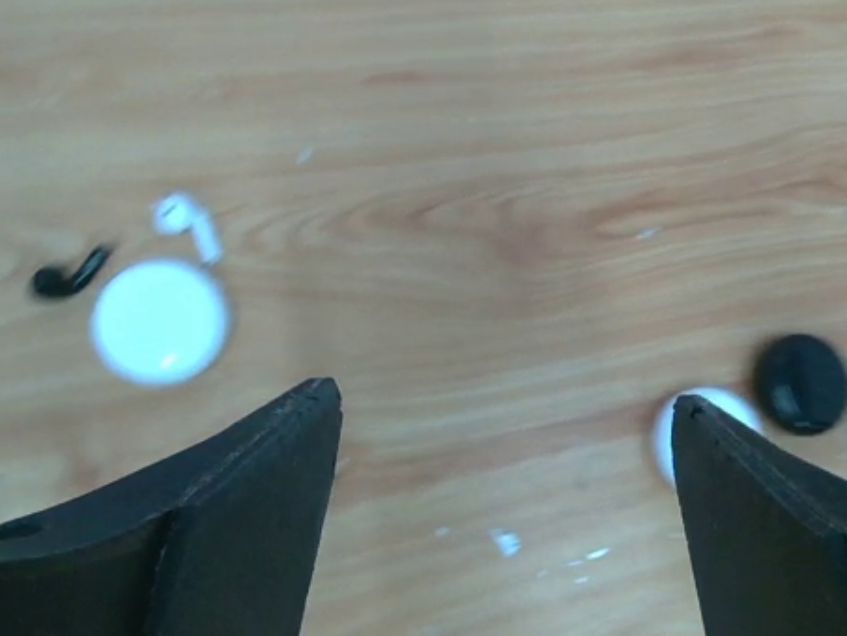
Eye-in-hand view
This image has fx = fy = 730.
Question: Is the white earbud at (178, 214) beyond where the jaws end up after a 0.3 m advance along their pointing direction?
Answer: no

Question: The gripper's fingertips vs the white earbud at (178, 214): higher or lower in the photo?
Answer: The gripper's fingertips are lower in the photo.

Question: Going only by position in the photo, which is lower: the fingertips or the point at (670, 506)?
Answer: The point at (670, 506) is lower in the photo.

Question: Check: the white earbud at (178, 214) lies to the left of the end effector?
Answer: yes

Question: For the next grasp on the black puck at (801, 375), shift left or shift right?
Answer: Confirmed: right.

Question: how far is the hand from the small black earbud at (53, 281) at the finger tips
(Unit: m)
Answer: 0.22 m in a straight line.

